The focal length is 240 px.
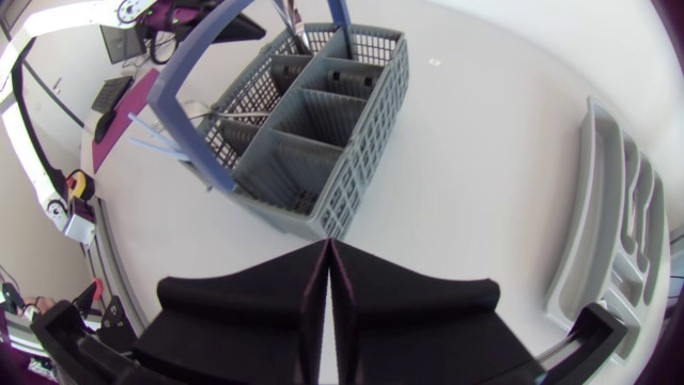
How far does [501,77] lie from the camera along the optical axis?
0.318m

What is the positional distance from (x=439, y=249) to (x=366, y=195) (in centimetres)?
10.2

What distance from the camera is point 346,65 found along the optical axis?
0.253m

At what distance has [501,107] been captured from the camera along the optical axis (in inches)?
11.46

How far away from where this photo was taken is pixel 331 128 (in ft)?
0.829

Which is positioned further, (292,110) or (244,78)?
(244,78)

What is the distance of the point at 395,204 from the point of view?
0.261 meters

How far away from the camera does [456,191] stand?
25.3cm

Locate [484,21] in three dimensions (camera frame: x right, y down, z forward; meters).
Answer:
(0.366, -0.380, 0.405)

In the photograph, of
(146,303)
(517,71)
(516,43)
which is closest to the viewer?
(146,303)

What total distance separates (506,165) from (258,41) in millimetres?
560

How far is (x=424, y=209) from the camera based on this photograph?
0.827 ft

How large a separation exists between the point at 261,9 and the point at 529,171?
81.0cm

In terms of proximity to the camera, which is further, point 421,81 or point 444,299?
point 421,81

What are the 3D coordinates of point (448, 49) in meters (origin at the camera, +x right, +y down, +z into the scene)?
(0.215, -0.241, 0.366)

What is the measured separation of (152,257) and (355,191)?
0.325 m

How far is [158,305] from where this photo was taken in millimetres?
250

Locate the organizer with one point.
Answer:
(620,226)
